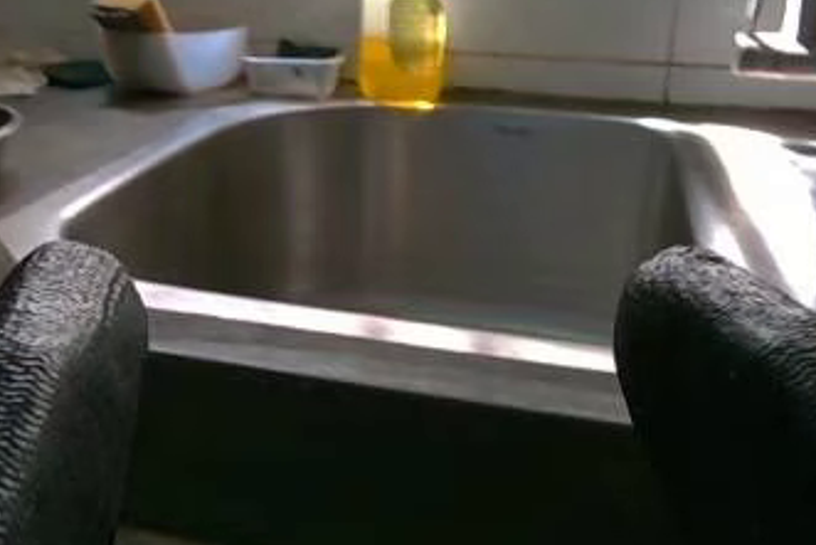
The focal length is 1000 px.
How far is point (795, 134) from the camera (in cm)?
73.9
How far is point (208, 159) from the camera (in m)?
0.712
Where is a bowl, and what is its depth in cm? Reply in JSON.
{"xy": [161, 62], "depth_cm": 82.1}
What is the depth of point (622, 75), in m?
0.833
